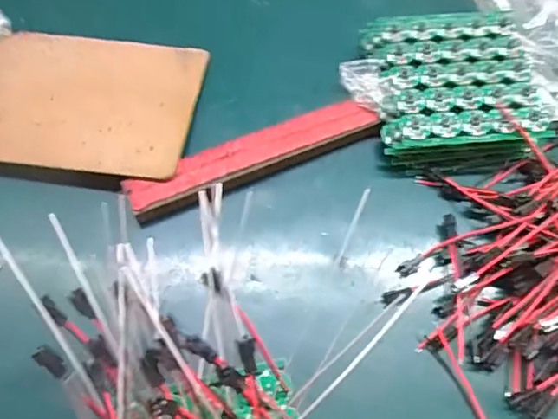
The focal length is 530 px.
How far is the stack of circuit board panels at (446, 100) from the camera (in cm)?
41.5
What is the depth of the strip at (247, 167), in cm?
38.9
